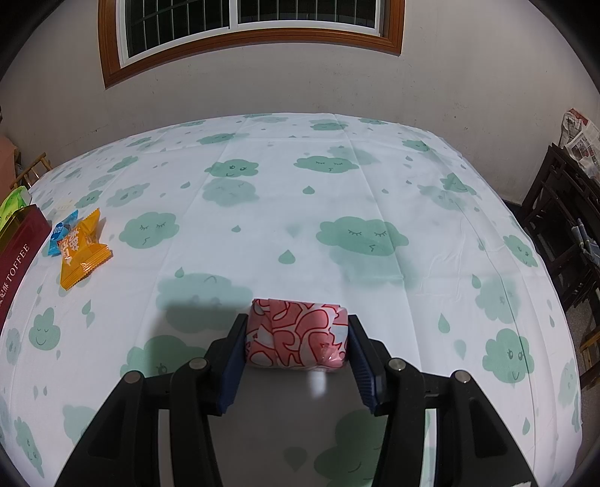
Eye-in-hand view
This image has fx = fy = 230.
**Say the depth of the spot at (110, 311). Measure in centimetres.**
about 12.6 cm

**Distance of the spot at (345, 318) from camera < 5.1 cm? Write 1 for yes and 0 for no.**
0

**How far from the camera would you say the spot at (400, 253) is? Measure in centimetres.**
about 16.2 cm

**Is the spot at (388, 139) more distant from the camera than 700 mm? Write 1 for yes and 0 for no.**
0

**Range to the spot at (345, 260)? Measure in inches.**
about 6.2 in

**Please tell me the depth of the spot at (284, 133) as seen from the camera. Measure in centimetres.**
about 32.0 cm

